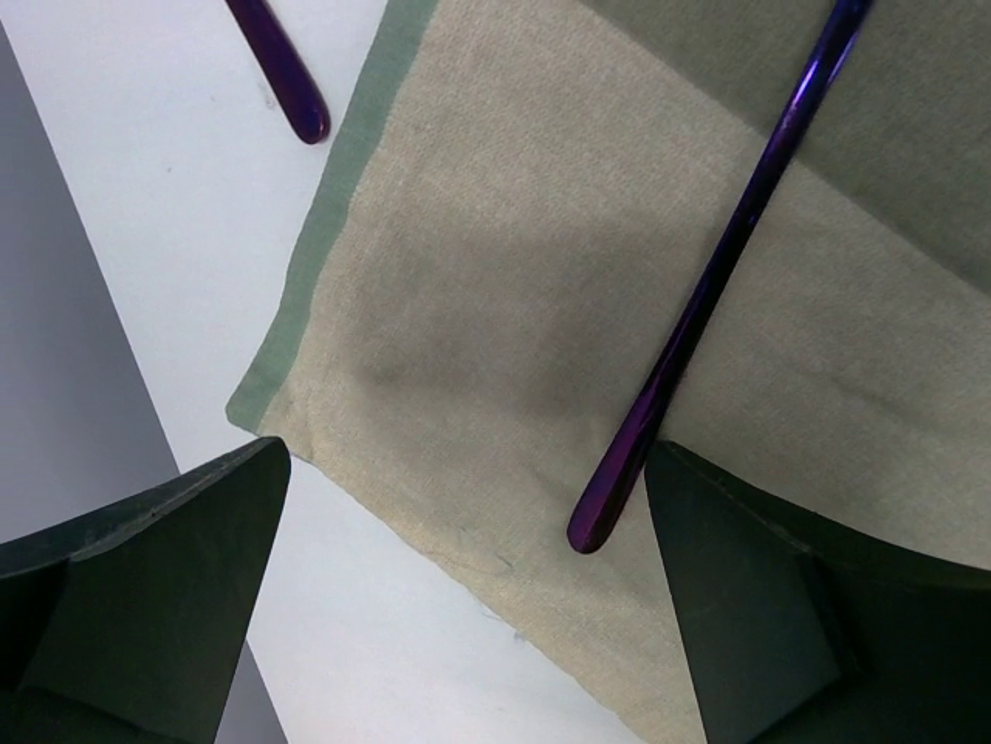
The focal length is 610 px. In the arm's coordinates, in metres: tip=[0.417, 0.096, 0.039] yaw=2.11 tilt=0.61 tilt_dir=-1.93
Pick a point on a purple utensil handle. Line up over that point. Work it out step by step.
Purple utensil handle: pixel (713, 295)
Where the gripper would land: (493, 421)
Gap right in the image: about 0.051 m
Gap up in the image: about 0.042 m
Image right, in the arm's axes = (cos(yaw), sin(yaw)) = (cos(2.11), sin(2.11)) = (-0.513, 0.858)
Image up, in the arm's axes = (-sin(yaw), cos(yaw)) = (-0.858, -0.513)
Move = gap right * image right + gap up * image up = 0.051 * (-0.513, 0.858) + 0.042 * (-0.858, -0.513) = (-0.062, 0.022) m
New position = tip + move = (0.417, 0.096) + (-0.062, 0.022) = (0.355, 0.118) m
Distance to move = sqrt((-0.062)^2 + 0.022^2) = 0.066 m
Lined up to begin with (within 0.02 m)? 0.066 >= 0.02, so no
